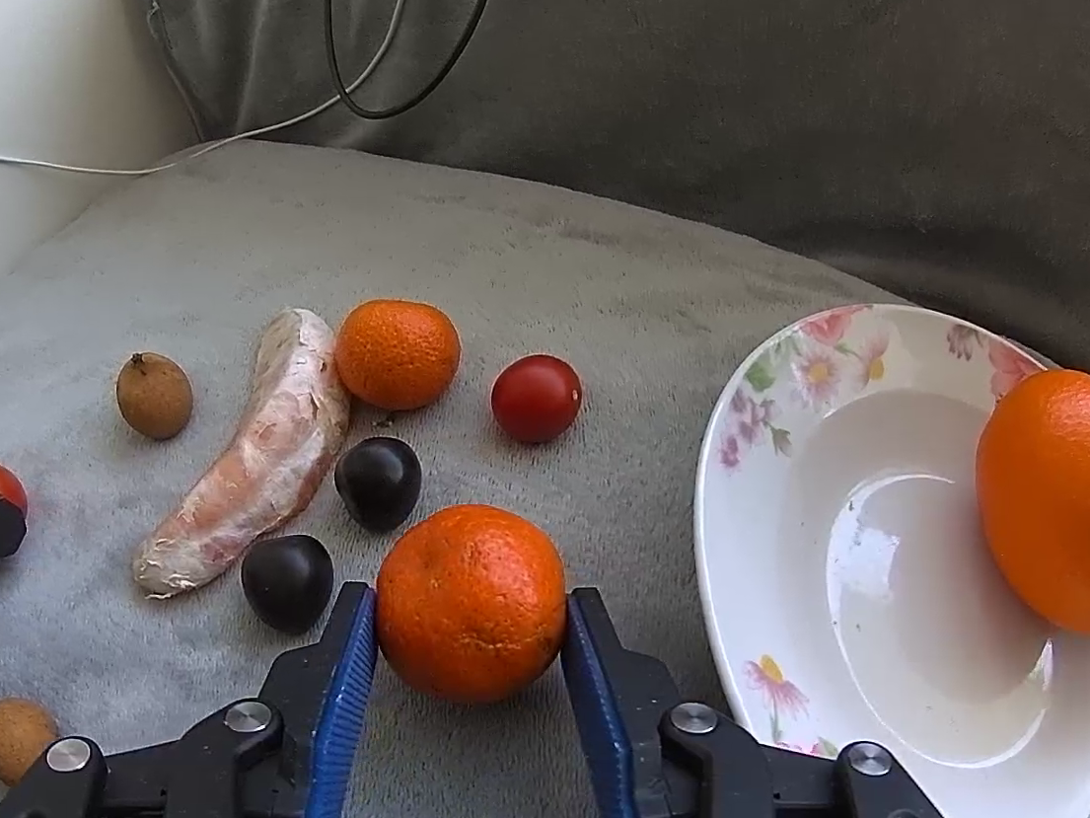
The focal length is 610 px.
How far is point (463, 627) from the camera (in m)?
0.105
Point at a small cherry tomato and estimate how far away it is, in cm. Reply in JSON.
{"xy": [537, 398], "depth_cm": 16.4}
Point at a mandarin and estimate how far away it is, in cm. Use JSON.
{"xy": [471, 604], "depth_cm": 10.5}
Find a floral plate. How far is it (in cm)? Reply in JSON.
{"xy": [774, 694], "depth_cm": 9.9}
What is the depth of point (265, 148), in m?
0.326
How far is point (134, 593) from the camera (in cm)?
15.4
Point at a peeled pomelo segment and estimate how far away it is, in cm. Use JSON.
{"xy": [252, 467], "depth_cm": 15.6}
